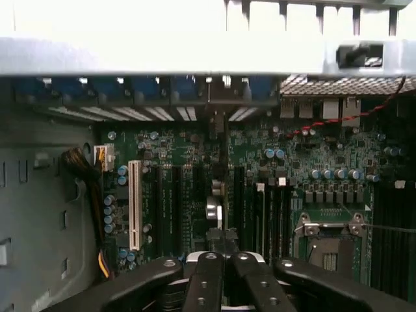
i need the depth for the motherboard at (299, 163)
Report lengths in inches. 10.1
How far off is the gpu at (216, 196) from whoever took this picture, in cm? 19.9
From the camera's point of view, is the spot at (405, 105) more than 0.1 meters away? yes
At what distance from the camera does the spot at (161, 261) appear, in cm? 10.2
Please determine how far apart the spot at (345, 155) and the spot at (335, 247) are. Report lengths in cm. 9.6
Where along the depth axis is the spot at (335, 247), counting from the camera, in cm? 26.0
